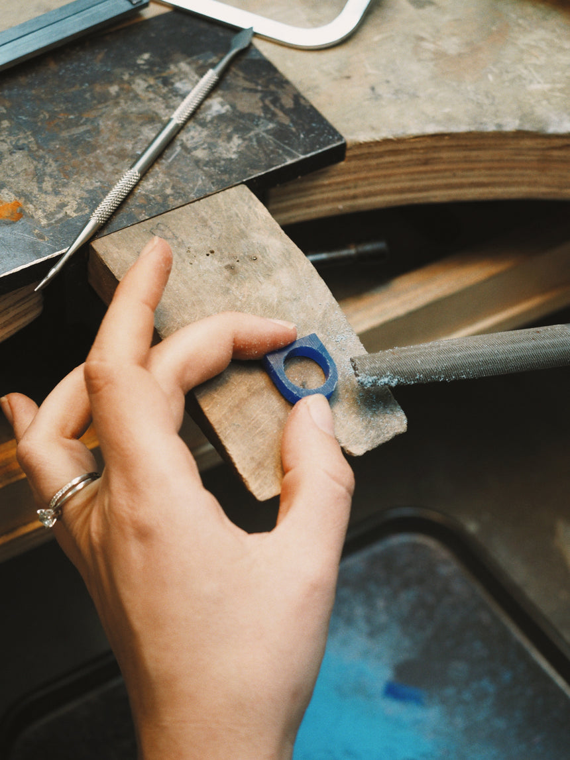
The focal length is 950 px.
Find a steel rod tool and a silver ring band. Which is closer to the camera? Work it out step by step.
Steel rod tool: at (152, 152), depth ≈ 37.5 cm
Silver ring band: at (63, 497), depth ≈ 30.6 cm
Comparison: 30.6 < 37.5
Answer: silver ring band
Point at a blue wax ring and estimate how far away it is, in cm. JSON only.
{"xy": [301, 350], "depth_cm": 33.3}
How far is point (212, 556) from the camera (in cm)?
27.6
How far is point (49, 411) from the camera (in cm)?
32.5
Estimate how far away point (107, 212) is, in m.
0.355
